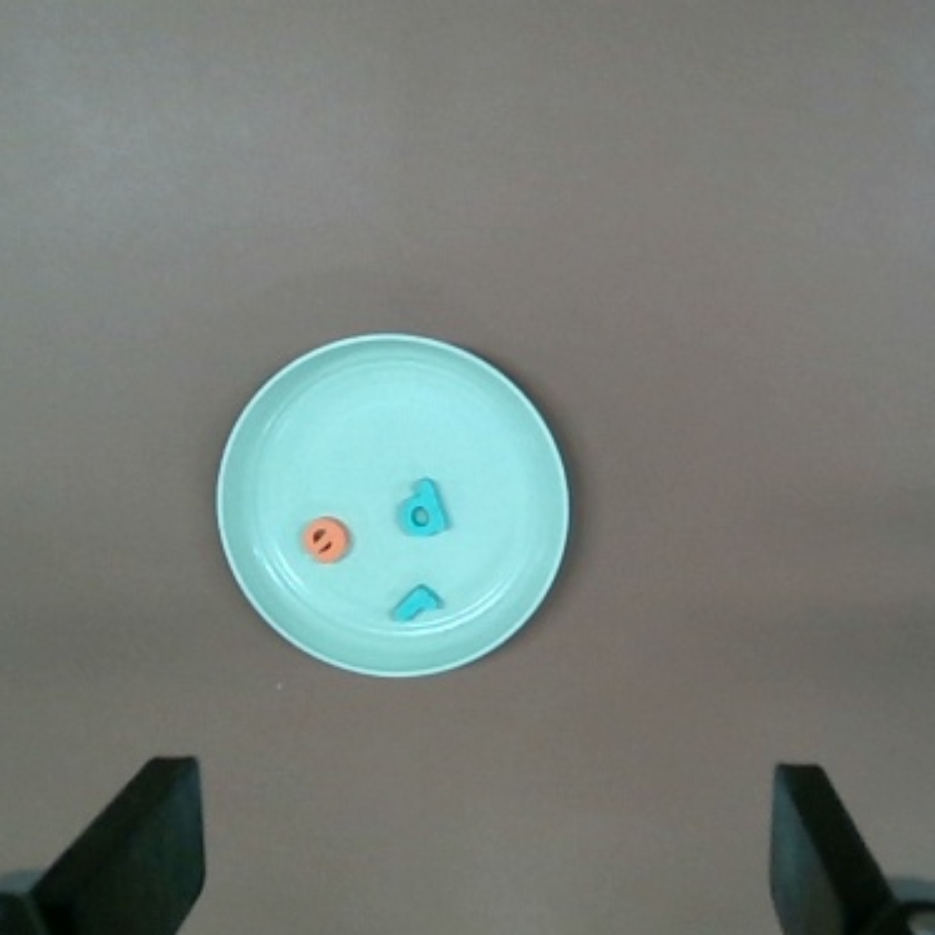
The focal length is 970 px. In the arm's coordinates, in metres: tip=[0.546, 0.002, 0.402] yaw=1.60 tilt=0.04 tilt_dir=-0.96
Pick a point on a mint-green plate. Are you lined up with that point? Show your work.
Mint-green plate: at (367, 417)
Going straight down, the gripper lands at: (554, 447)
Offset right in the image ≈ -0.109 m
Offset up in the image ≈ 0.015 m
Image right, in the arm's axes = (cos(yaw), sin(yaw)) = (cos(1.60), sin(1.60)) = (-0.029, 1.000)
Image up, in the arm's axes = (-sin(yaw), cos(yaw)) = (-1.000, -0.029)
Move = offset right * image right + offset up * image up = -0.109 * (-0.029, 1.000) + 0.015 * (-1.000, -0.029) = (-0.012, -0.109) m
New position = tip + move = (0.546, 0.002) + (-0.012, -0.109) = (0.534, -0.107) m
Length of the move = sqrt((-0.012)^2 + (-0.109)^2) = 0.110 m
Lined up (within 0.02 m)? 0.110 >= 0.02, so no
